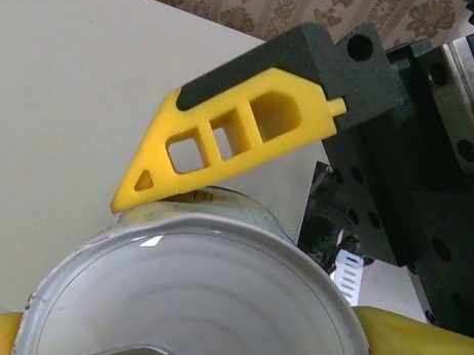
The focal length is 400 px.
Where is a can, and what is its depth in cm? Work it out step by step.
Pixel: (190, 321)
Edges: (26, 309), (351, 309)
Size in the image = 351 - 26 = 325 px
True size ≈ 6.5 cm
Distance from the camera = focal length · true size / size in the image = 400 · 6.5 / 325 = 8.0 cm
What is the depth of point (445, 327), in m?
0.12
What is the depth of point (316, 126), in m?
0.09
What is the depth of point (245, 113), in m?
0.10
